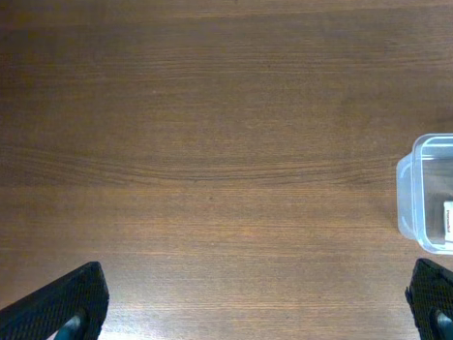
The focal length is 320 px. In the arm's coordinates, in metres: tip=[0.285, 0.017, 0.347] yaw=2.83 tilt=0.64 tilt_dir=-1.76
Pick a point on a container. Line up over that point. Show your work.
Container: at (436, 170)
Spot straight below the gripper: (283, 236)
Offset right in the image ≈ 0.216 m
Offset up in the image ≈ 0.092 m
Image right, in the arm's axes = (cos(yaw), sin(yaw)) = (cos(2.83), sin(2.83)) = (-0.952, 0.307)
Image up, in the arm's axes = (-sin(yaw), cos(yaw)) = (-0.307, -0.952)
Move = offset right × image right + offset up × image up = 0.216 × (-0.952, 0.307) + 0.092 × (-0.307, -0.952) = (-0.234, -0.021) m
Target = tip + move = (0.285, 0.017) + (-0.234, -0.021) = (0.051, -0.004) m
Length of the move = √((-0.234)² + (-0.021)²) = 0.235 m
Already lined up (within 0.02 m)? 0.235 ≥ 0.02, so no
